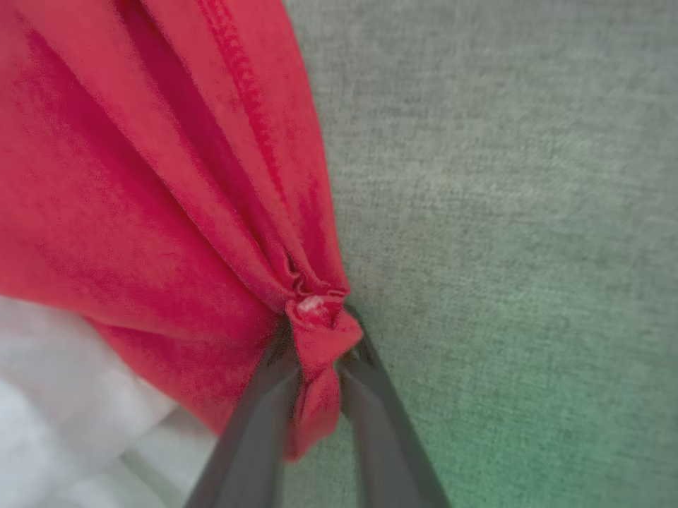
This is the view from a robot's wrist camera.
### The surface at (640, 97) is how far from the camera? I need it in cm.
7 centimeters

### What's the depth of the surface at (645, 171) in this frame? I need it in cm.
7 centimeters

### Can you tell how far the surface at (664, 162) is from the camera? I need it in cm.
7 centimeters

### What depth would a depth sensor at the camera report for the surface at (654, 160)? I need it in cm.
7 centimeters

